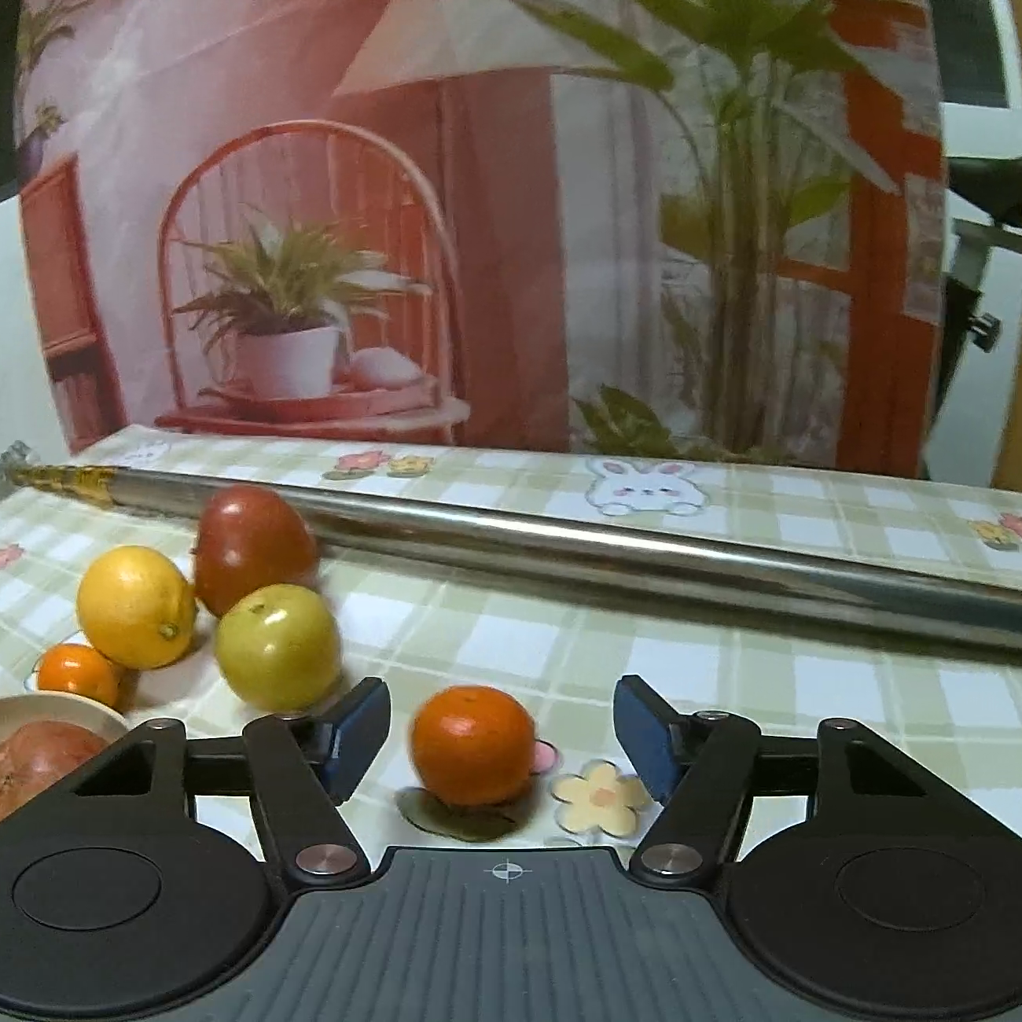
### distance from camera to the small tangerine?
6 inches

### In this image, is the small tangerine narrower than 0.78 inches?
no

